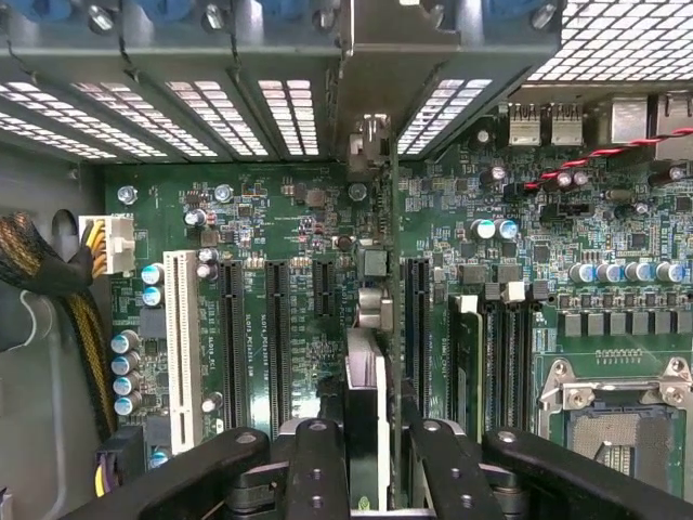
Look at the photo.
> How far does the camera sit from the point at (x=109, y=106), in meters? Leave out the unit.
0.11
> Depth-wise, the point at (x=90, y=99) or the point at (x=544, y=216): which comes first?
point at (x=90, y=99)
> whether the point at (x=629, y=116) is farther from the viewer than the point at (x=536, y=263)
Nope
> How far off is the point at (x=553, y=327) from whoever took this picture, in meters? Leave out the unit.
0.19
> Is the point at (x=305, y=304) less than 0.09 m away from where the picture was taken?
Nope
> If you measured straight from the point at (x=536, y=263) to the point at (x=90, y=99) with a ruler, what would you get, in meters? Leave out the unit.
0.18
